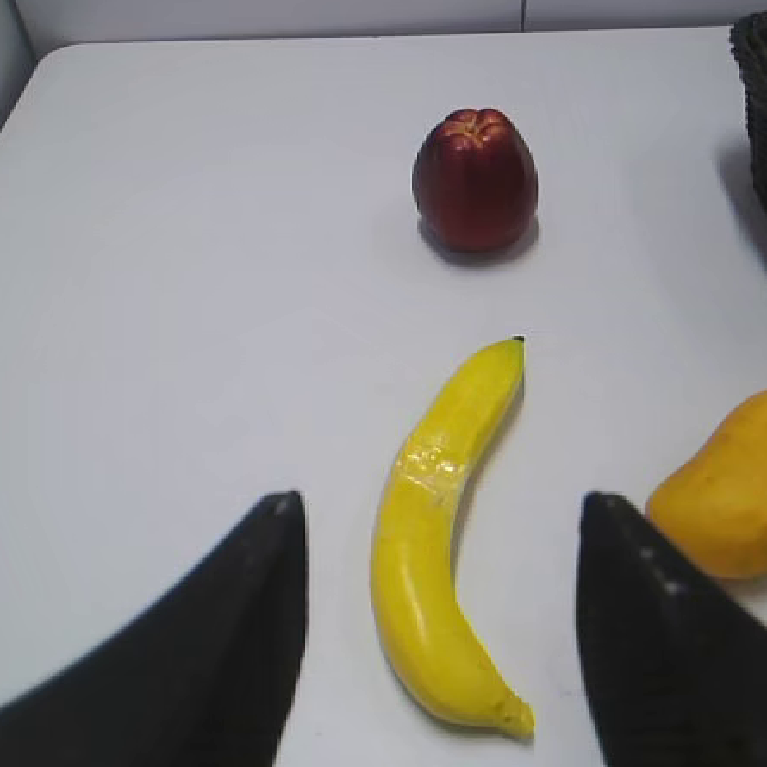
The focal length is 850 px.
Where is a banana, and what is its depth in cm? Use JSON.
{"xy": [443, 536], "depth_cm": 34.8}
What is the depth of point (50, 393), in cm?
43.5
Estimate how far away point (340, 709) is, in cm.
32.6
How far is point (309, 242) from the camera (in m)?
0.513
